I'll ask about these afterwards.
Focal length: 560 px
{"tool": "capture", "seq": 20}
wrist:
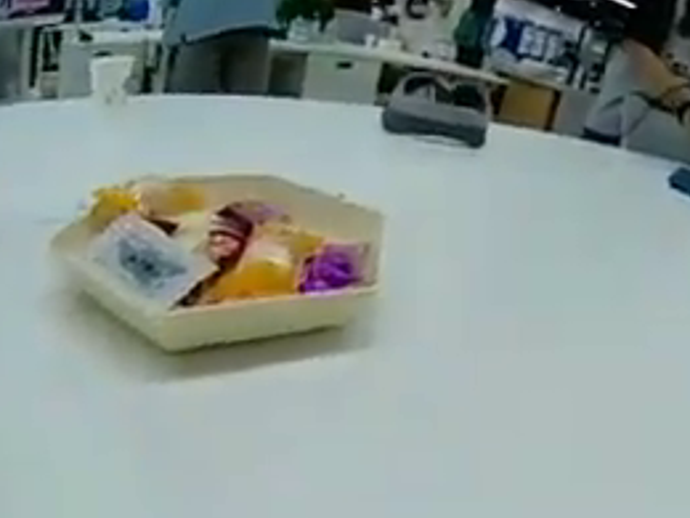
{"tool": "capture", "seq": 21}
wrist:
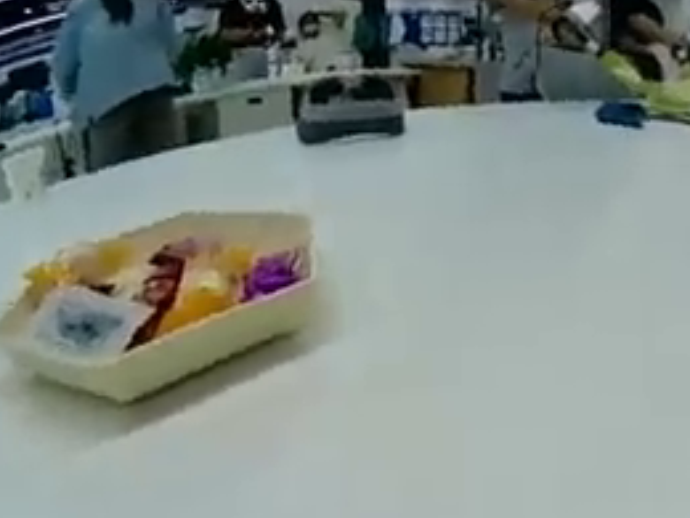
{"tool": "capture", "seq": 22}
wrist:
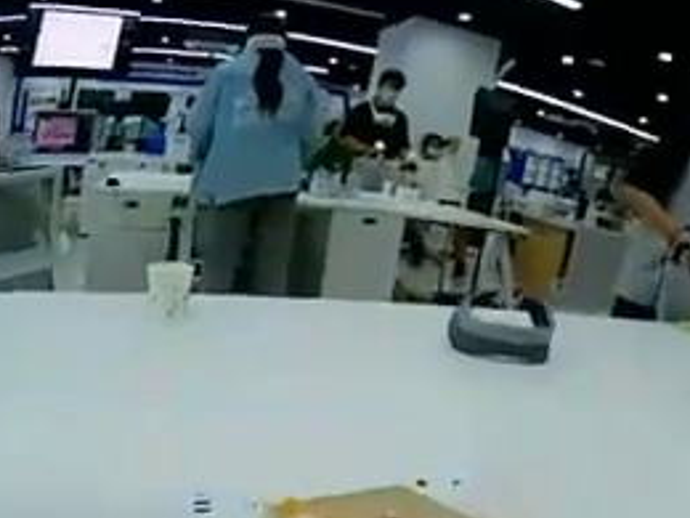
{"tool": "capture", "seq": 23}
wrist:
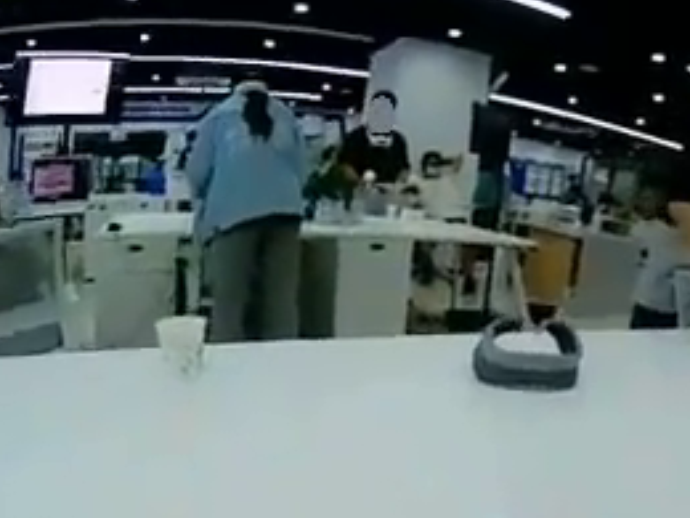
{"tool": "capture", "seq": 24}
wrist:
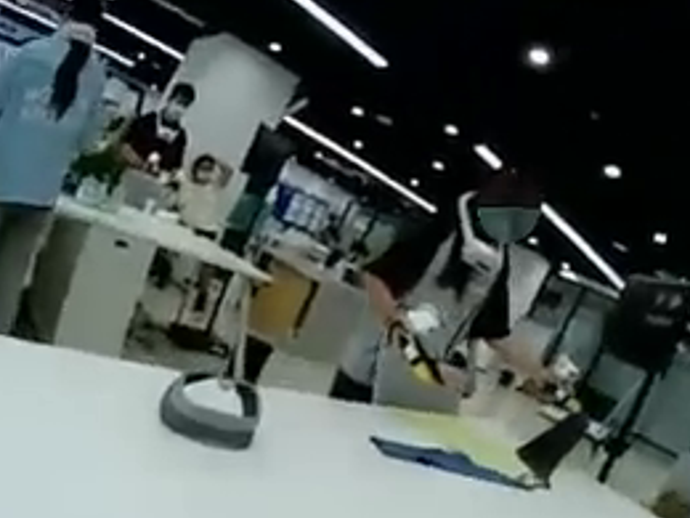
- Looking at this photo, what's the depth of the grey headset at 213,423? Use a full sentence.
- In camera coordinates, the grey headset at 213,423 has a depth of 853 mm.
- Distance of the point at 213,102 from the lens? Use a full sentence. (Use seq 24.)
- In camera coordinates, the point at 213,102 has a depth of 5419 mm.
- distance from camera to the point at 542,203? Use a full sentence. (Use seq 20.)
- From where the picture was taken, the point at 542,203 is about 622 mm away.
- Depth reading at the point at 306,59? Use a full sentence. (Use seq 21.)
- The camera is separated from the point at 306,59 by 3951 mm.
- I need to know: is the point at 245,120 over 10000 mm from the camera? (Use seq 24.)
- nope
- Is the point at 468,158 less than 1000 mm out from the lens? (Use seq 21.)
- yep
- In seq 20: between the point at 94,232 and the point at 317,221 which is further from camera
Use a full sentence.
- Looking at the point at 94,232 and the point at 317,221, the one further back is the point at 317,221.
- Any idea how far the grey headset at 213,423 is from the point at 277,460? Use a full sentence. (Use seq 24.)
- The estimated distance from the point at 277,460 to the grey headset at 213,423 is 130 mm.
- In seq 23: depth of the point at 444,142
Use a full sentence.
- From where the picture was taken, the point at 444,142 is about 5478 mm away.
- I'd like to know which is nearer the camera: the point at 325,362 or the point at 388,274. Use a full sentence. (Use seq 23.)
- Between the point at 325,362 and the point at 388,274, the lens is nearest to the point at 325,362.
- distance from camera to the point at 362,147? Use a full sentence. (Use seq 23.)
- From the look of it, the point at 362,147 is 4123 mm from the camera.
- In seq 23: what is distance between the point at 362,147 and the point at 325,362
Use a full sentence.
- The distance from the point at 362,147 to the point at 325,362 is 3403 mm.
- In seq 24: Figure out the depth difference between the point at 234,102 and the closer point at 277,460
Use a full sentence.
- The point at 234,102 is more remote from the camera than the point at 277,460 by 4620 mm.
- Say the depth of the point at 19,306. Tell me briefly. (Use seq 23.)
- The depth of the point at 19,306 is 1729 mm.
